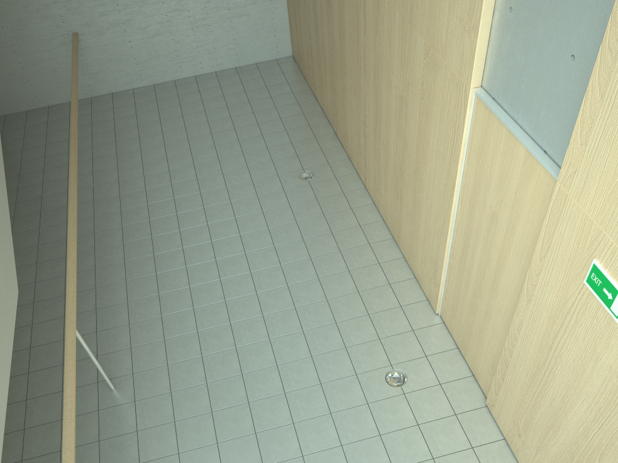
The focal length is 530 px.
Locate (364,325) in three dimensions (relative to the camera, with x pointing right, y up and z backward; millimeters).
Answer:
(523, -849, -4967)

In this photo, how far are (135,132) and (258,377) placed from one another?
481cm

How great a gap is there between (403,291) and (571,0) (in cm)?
292

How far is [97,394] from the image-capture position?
458cm

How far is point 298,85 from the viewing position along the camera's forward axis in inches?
346

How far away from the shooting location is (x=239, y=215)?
254 inches

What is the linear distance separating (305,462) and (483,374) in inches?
63.5

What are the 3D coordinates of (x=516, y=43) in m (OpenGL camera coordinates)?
(1.12, 0.97, -3.31)

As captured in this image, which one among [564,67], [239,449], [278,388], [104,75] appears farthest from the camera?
[104,75]

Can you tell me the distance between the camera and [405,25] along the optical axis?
15.3ft

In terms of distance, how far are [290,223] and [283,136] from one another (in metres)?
1.84

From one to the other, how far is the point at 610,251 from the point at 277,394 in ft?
9.21

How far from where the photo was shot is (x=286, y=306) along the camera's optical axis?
525 cm

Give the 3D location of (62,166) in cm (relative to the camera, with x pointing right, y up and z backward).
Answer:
(-326, 80, -765)

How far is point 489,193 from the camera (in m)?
3.73

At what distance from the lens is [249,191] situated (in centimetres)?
681

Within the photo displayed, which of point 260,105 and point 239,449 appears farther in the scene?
point 260,105

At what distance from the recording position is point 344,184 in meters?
6.75

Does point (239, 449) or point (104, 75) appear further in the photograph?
point (104, 75)

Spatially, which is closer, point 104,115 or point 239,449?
point 239,449

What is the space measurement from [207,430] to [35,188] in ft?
15.0

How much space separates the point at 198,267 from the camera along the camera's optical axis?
581 cm

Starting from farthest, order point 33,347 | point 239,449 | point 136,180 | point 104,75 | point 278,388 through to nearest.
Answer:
point 104,75
point 136,180
point 33,347
point 278,388
point 239,449
